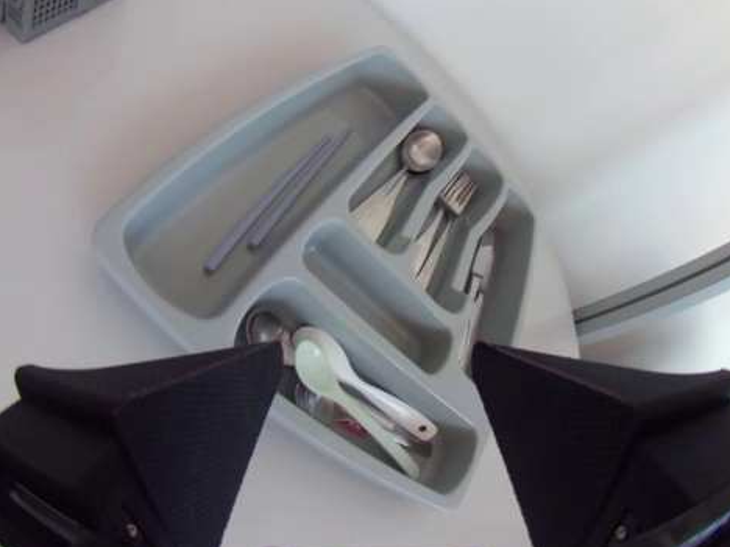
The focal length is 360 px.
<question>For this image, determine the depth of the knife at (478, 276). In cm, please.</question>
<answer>Around 36.2 cm.</answer>
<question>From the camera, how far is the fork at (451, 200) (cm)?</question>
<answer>The fork at (451, 200) sits about 38.0 cm away.</answer>
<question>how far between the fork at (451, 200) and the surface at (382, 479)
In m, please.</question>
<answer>Straight line: 0.294 m.</answer>
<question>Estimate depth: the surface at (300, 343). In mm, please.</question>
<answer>That's 208 mm.</answer>
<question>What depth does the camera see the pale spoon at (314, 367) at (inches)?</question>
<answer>The pale spoon at (314, 367) sits about 8.1 in away.</answer>
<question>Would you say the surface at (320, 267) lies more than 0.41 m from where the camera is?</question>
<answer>No</answer>
